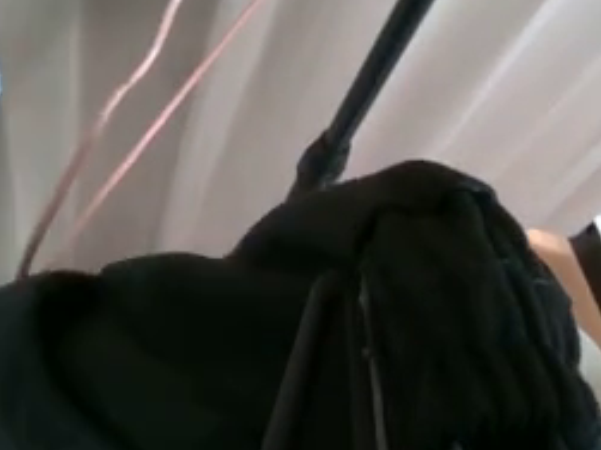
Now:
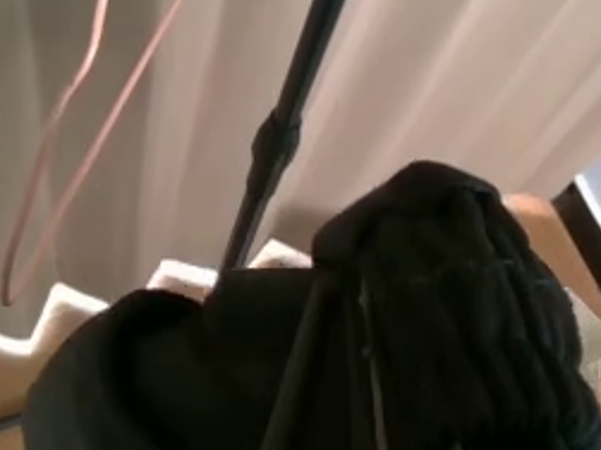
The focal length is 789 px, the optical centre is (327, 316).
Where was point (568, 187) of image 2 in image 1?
[588, 228]
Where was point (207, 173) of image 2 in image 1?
[235, 183]
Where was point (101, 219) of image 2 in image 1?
[126, 219]
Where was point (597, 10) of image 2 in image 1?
out of view
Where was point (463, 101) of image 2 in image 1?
[496, 136]
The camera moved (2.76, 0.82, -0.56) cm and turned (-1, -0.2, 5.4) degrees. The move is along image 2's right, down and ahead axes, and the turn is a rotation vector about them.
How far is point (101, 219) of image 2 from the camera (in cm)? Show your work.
In image 1: (126, 219)
Lens distortion: small
With the camera's turn undone = (126, 219) rotated by (1, 0.2, -5.4) degrees = (120, 224)
Shift in x = 120 - 101 = 19 px
Pixels from centre = 120 - 327 = -207 px
Depth = (focal length * move right - pixels from centre * move ahead) / shift = (789 * 2.76 - (-207) * (-0.56)) / 19 = (2177.64 - 115.92) / 19 = 2061.72 / 19 = 108.5 cm
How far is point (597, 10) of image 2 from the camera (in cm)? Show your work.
In image 1: out of view, so can't triangulate
Estimated depth ~ 109.6 cm
